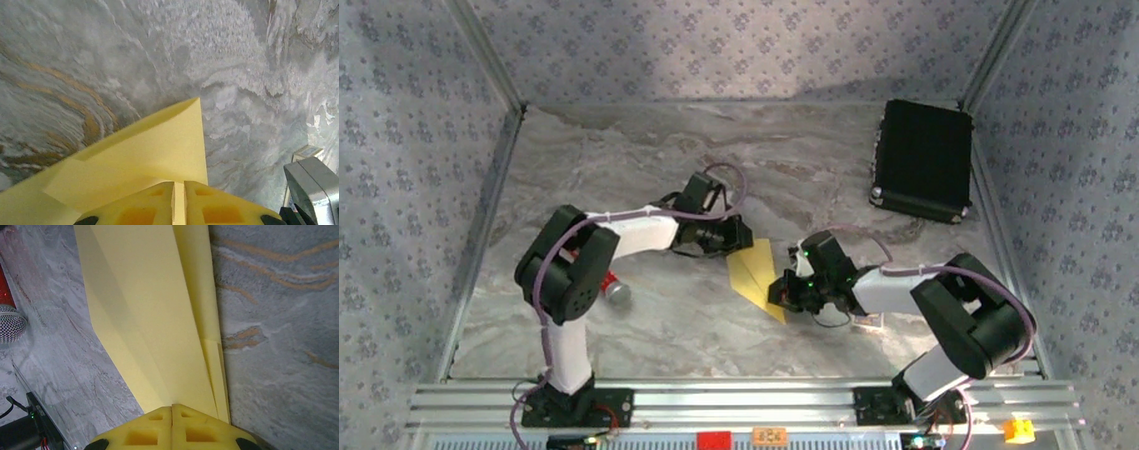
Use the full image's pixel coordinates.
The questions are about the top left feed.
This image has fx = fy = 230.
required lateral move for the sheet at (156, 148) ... Left
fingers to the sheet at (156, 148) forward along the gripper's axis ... 27 mm
